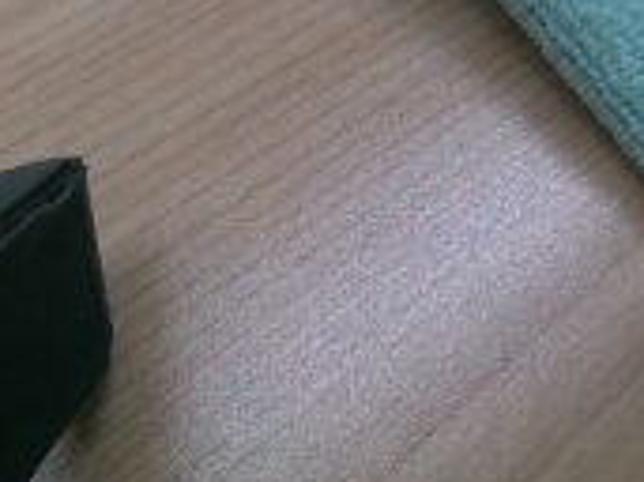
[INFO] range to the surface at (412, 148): 4.1 in
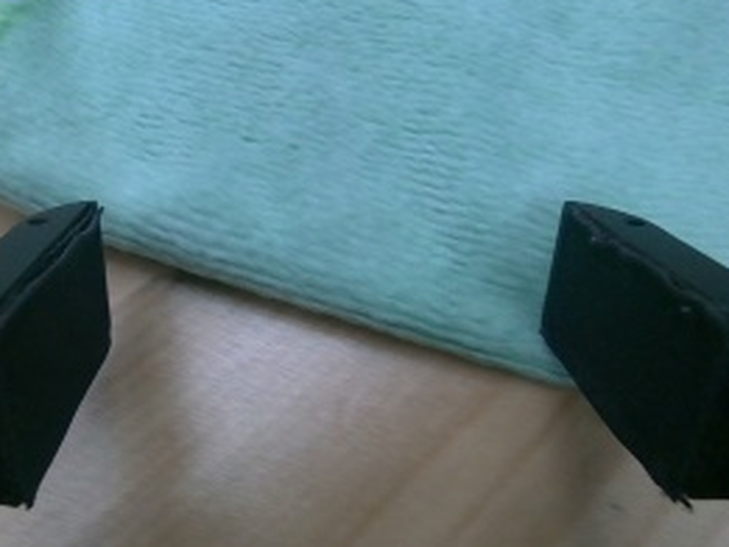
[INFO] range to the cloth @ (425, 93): 4.4 in
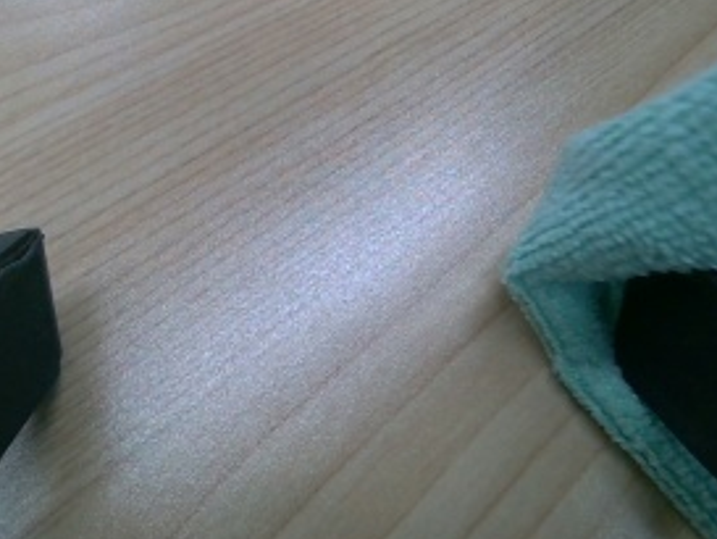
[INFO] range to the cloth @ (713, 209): 2.8 in
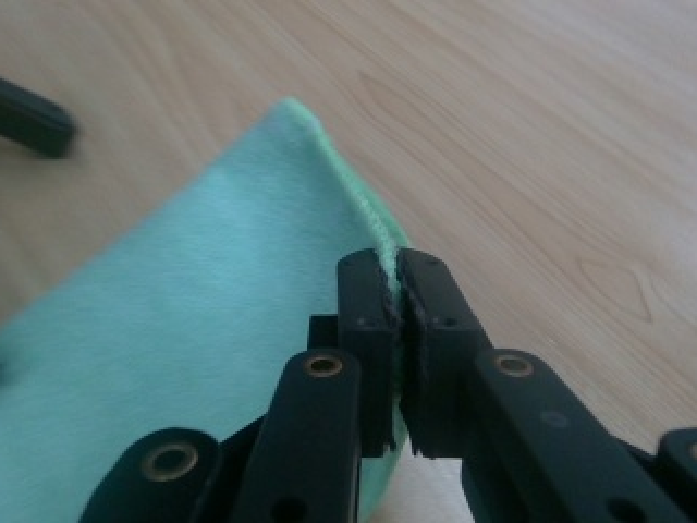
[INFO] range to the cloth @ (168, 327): 6.2 in
